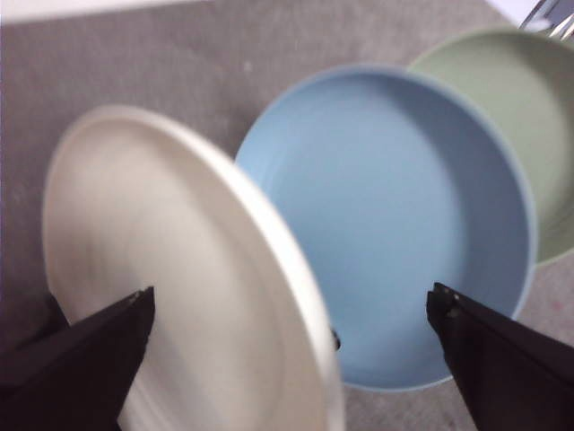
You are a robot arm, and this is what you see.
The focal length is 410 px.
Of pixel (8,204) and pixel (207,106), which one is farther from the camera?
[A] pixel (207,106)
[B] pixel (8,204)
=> [A]
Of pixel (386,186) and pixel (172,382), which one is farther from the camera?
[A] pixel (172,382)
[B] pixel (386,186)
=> [B]
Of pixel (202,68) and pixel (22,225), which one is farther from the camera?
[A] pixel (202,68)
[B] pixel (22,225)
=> [A]
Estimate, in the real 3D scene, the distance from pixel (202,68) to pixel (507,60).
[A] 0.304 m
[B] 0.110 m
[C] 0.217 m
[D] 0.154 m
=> [A]
